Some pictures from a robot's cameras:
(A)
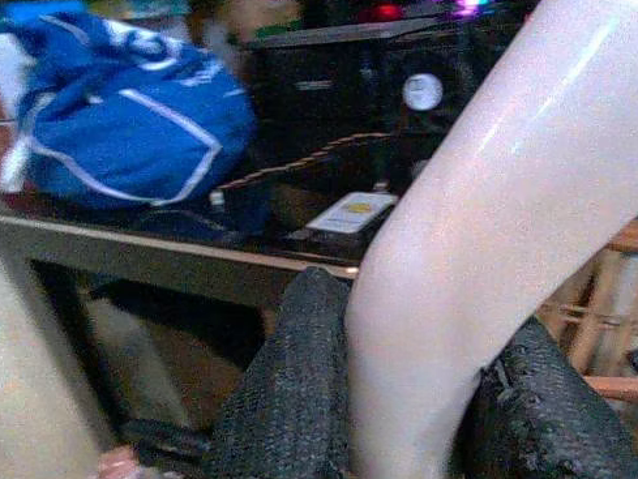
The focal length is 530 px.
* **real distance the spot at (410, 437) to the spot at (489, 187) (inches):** 1.4
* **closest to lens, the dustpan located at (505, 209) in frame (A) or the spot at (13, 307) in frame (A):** dustpan located at (505, 209) in frame (A)
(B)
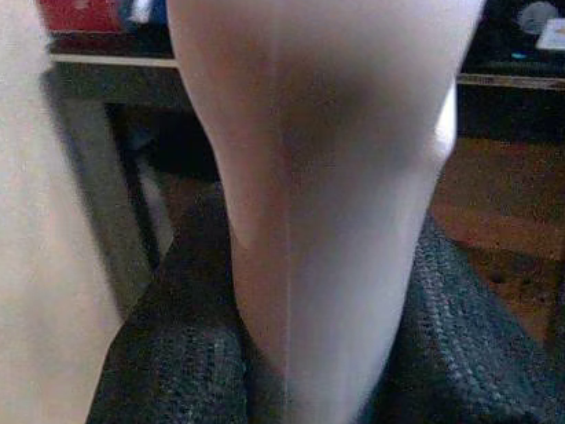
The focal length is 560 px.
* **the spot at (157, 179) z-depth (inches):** 36.4
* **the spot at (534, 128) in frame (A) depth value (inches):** 2.4
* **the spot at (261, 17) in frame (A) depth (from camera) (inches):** 43.3
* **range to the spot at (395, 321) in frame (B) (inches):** 2.6
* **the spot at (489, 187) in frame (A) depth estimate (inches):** 2.4
